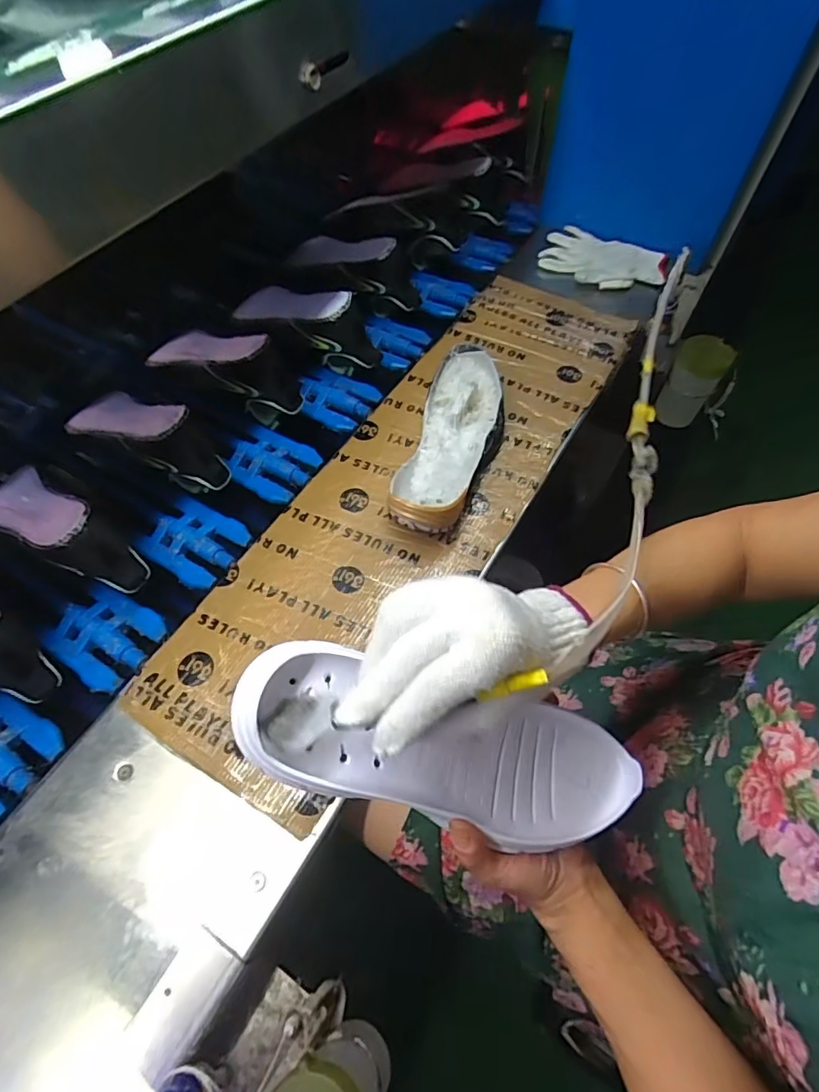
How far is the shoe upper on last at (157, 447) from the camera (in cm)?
63.5
